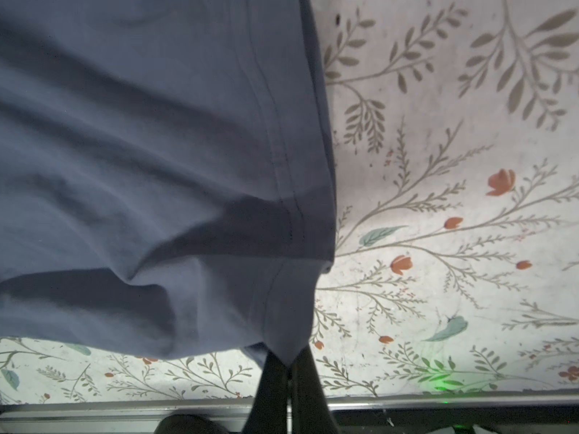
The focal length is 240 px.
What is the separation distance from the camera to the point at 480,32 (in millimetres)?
87

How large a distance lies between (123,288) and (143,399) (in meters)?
0.143

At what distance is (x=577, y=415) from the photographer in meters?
0.175

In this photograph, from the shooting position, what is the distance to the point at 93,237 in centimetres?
12.9

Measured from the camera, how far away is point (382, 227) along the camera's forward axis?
0.125 metres

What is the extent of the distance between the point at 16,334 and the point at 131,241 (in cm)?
12.6

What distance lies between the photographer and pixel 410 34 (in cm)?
8.9

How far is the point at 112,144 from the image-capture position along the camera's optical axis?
110mm

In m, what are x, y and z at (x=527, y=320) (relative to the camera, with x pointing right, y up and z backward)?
(0.142, -0.058, -0.145)

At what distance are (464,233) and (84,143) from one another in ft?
0.612

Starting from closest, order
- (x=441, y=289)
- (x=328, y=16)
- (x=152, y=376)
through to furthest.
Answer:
(x=328, y=16), (x=441, y=289), (x=152, y=376)

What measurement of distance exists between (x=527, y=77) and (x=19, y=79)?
20.2cm

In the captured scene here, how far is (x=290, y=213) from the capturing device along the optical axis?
0.120 meters

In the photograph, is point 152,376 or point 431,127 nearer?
point 431,127

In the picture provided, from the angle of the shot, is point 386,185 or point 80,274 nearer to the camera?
point 386,185

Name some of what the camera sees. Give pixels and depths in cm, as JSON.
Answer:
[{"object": "grey-blue cloth", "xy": [132, 150], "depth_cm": 11.1}]

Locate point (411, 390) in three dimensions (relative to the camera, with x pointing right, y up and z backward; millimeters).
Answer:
(91, -121, -183)

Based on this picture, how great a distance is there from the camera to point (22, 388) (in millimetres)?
231
